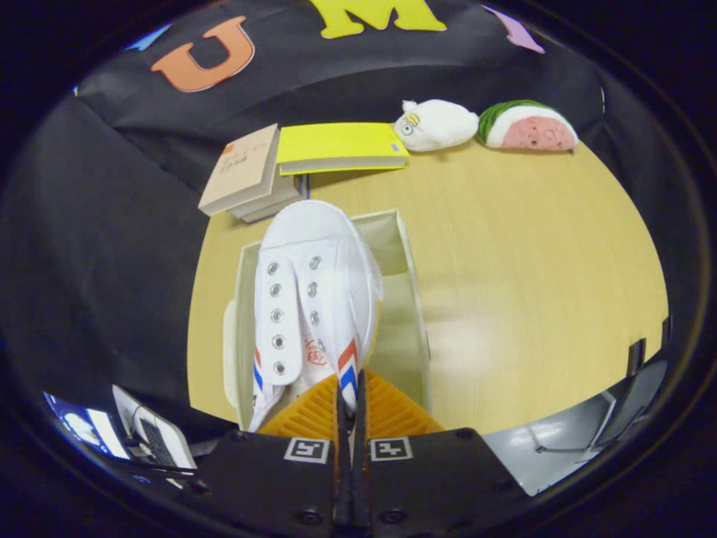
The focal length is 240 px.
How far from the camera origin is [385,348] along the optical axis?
0.34 meters

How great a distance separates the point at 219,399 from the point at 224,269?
33.2cm

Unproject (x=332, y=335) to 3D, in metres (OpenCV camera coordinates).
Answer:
(-0.014, 0.042, 0.130)

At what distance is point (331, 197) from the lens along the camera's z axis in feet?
1.63

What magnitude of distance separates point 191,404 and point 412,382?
493mm

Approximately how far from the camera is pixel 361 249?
145 mm

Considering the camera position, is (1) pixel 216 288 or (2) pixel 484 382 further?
(1) pixel 216 288

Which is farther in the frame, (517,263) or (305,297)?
(517,263)

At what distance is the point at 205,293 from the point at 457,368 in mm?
541

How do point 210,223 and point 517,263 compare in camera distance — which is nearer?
point 517,263

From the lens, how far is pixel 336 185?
20.09 inches

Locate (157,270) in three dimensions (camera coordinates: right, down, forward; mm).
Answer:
(-688, -1, 608)

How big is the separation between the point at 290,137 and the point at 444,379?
1.959 ft

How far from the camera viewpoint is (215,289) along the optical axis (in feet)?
1.56

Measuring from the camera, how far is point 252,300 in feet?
0.86

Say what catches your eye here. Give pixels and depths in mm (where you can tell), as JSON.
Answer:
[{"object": "watermelon-slice plush", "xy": [528, 127]}, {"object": "tan book", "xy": [241, 169], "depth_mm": 421}, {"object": "open storage box", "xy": [408, 298]}, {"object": "white canvas shoe", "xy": [311, 298], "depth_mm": 143}, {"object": "yellow book", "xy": [339, 146], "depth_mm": 429}, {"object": "white plush toy", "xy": [435, 125], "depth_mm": 392}]

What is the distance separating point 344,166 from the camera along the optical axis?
1.438 feet

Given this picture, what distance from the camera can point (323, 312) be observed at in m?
0.14
